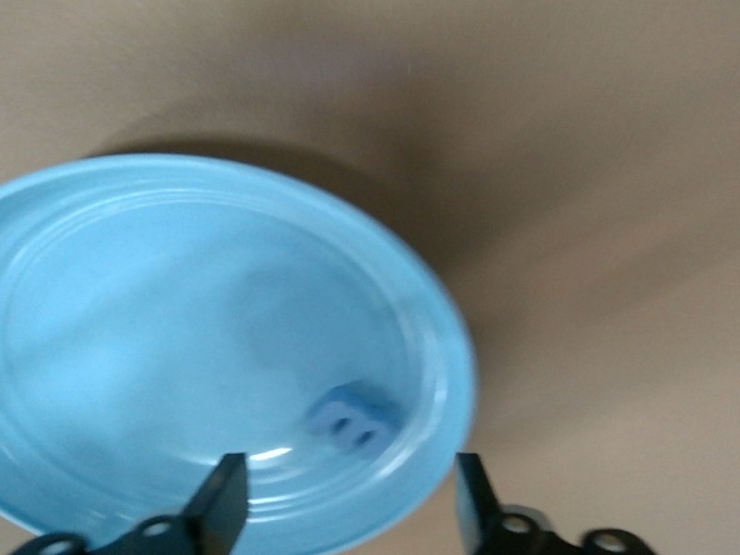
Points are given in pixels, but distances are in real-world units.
The distance from the spot at (431,423) to the spot at (636,113) is 13.6cm.
When the spot at (431,423) and the spot at (384,98) are compared by distance to the camera, the closer is the spot at (384,98).
Looking through the camera, the spot at (303,191) is about 13.9cm away.
The spot at (623,465) appears at a camera distance of 24.4cm.
Seen from the camera, the spot at (440,381) lies at a depth of 18.5cm.
The depth of the spot at (636,113) is 15.8cm.
The spot at (440,381) lies at a distance from the spot at (384,98) of about 10.4cm.
